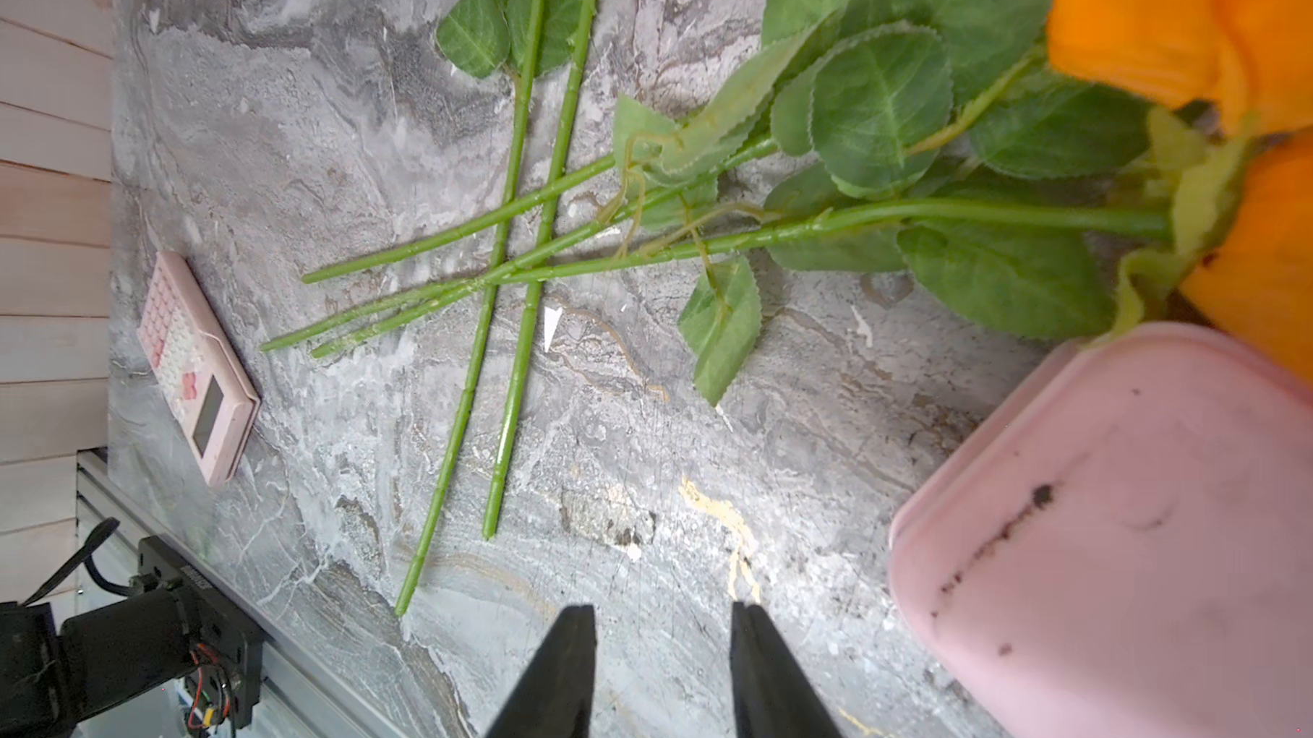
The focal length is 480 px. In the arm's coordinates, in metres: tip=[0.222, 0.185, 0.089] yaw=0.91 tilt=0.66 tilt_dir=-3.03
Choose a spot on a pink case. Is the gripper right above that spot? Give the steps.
Pink case: at (1163, 564)
Going straight down, the gripper lands at: (784, 508)
Offset right in the image ~ 0.088 m
Offset up in the image ~ 0.011 m (measured parallel to the ground, though from here the point appears below the landing spot)
Image right, in the arm's axes = (cos(yaw), sin(yaw)) = (cos(0.91), sin(0.91)) = (0.614, 0.790)
Image up, in the arm's axes = (-sin(yaw), cos(yaw)) = (-0.790, 0.614)
Move = offset right * image right + offset up * image up = 0.088 * (0.614, 0.790) + 0.011 * (-0.790, 0.614) = (0.045, 0.076) m
Target = tip + move = (0.222, 0.185) + (0.045, 0.076) = (0.267, 0.261) m
Length of the move = sqrt(0.045**2 + 0.076**2) = 0.088 m
Lined up (within 0.02 m)? 0.088 >= 0.02, so no
